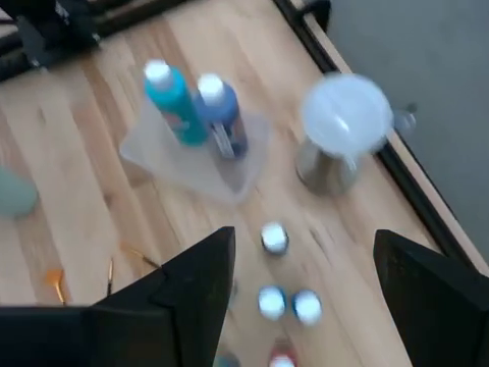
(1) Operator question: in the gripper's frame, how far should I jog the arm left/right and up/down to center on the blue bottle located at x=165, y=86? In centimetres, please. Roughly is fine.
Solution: 14 cm to the left; 3 cm up.
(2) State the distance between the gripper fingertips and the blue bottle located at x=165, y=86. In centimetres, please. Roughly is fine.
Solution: About 34 cm.
